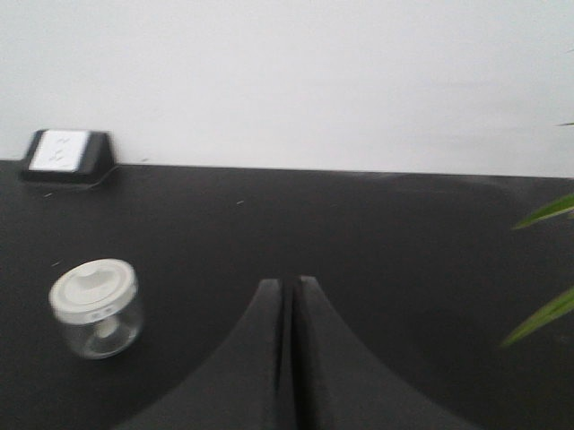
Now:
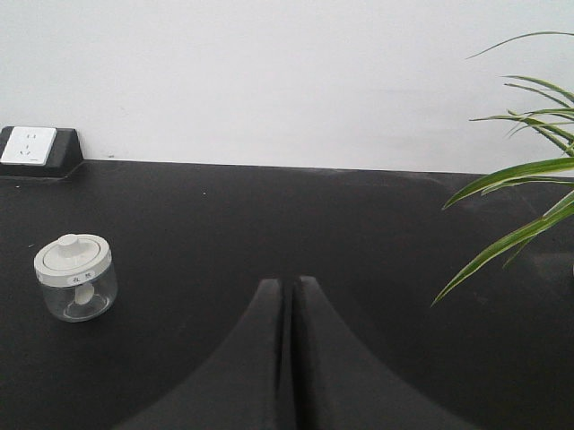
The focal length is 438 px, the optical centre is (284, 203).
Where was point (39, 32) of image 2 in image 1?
[67, 31]
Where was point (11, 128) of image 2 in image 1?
[44, 132]
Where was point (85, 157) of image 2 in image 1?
[118, 161]
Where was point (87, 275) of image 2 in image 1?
[107, 310]
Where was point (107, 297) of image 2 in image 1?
[132, 329]
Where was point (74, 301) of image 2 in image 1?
[96, 336]
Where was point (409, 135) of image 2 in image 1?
[472, 134]
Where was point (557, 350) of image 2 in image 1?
out of view
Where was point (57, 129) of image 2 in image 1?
[91, 132]
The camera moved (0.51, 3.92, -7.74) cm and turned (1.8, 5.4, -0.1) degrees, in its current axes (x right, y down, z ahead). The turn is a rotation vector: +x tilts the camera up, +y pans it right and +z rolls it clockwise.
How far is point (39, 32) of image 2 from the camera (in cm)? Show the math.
Match in image 1: (67, 31)
Lens distortion: small
With the camera's turn undone = (67, 31) rotated by (-1.8, -5.4, 0.1) degrees = (16, 38)
Parallax in x = 16 - 39 = -23 px
Pixels from centre = 16 - 284 = -268 px
Depth = (focal length · move right - pixels from centre · move ahead) / parallax = (438 · 0.51 - (-268) · (-7.74)) / (-23) = (223.38 - 2074.32) / (-23) = -1850.94 / (-23) = 80.5 cm
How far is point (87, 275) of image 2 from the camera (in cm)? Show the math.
Match in image 1: (107, 310)
Lens distortion: small
With the camera's turn undone = (107, 310) rotated by (-1.8, -5.4, 0.1) degrees = (55, 329)
Parallax in y = 329 - 275 = 54 px
Pixels from centre = 329 - 203 = 126 px
Depth = (focal length · move down - pixels from centre · move ahead) / parallax = (438 · 3.92 - 126 · (-7.74)) / 54 = (1716.96 - (-975.24)) / 54 = 2692.2 / 54 = 49.9 cm
